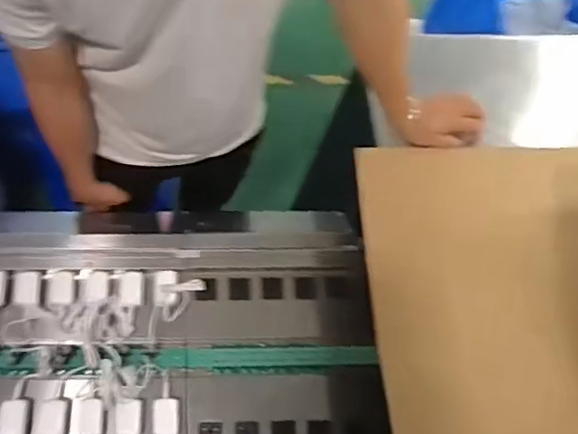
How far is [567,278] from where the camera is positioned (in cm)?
89.6

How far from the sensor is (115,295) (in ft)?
2.954

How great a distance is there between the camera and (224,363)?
0.923m

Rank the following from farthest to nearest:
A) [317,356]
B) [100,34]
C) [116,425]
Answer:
[317,356]
[116,425]
[100,34]

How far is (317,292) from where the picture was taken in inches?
40.42

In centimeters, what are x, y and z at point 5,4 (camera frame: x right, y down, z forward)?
(-32.1, -23.9, 58.3)

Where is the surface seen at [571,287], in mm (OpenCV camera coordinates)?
(401, 108, 895)

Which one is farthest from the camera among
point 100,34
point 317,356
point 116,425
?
point 317,356

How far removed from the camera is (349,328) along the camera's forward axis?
3.376 feet

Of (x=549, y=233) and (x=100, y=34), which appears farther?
(x=549, y=233)

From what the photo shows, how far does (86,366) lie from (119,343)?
70 mm

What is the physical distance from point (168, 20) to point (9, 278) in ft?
1.799

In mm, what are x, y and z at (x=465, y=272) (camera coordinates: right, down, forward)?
(252, 87, 881)

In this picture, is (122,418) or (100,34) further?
(122,418)

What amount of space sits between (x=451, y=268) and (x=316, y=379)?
28.6cm

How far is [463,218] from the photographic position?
2.908ft

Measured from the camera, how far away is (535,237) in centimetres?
89.6

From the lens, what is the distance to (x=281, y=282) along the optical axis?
3.307 feet

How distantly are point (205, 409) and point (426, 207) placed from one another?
18.67 inches

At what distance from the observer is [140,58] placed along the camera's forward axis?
0.675 meters

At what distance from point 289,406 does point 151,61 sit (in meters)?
0.585

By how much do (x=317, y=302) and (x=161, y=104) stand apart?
47.3 centimetres
